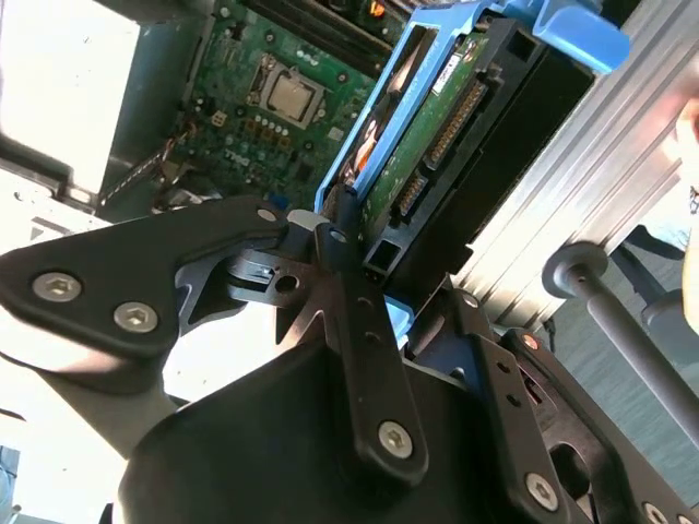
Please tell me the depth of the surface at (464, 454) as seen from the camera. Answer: Approx. 7.7cm
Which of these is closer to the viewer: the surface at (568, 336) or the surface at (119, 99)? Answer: The surface at (119, 99)
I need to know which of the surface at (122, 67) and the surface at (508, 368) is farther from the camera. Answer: The surface at (122, 67)
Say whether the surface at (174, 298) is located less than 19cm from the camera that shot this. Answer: Yep
